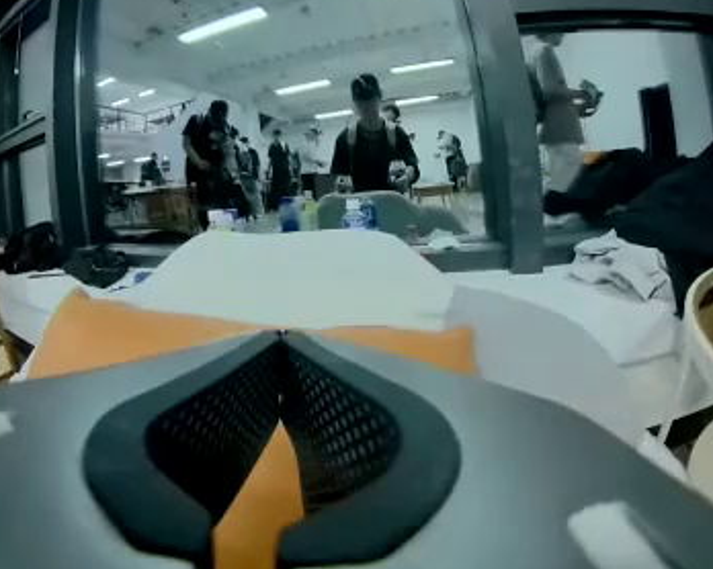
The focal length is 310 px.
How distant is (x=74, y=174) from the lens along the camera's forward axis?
0.951 metres

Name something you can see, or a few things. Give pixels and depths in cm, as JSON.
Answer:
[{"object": "pillow", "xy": [126, 336], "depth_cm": 29.3}]

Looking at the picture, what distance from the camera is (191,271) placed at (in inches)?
16.60

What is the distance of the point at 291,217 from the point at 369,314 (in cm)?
79.9

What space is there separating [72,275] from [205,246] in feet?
2.731

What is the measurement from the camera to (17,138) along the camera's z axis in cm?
88.8

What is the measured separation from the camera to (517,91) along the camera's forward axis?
1.906 ft

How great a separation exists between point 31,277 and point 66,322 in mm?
969

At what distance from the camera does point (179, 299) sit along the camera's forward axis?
1.305 ft

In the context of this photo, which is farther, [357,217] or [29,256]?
[29,256]

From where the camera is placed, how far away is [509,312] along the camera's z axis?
359 millimetres

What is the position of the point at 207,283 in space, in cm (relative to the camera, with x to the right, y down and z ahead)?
(-20.5, 0.6, 40.9)

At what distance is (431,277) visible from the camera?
1.308 feet

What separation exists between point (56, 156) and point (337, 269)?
4.510ft

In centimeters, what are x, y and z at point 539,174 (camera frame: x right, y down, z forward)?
(41.9, -21.7, 64.0)

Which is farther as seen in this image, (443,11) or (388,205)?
(443,11)

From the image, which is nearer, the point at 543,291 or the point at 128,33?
the point at 543,291

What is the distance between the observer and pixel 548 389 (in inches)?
11.96
